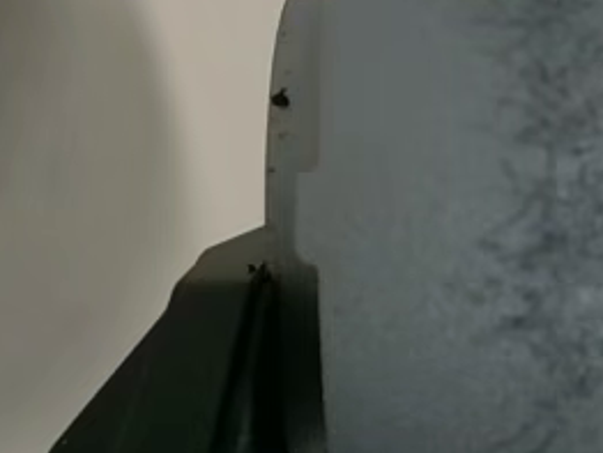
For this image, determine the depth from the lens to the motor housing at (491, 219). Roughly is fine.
7 centimetres.
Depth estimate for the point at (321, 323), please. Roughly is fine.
7 centimetres.
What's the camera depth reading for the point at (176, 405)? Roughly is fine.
7 centimetres.
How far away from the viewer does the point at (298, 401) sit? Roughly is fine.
8 centimetres.
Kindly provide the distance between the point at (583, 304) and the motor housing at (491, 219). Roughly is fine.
1 centimetre.
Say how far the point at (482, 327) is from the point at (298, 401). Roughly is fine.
2 centimetres.
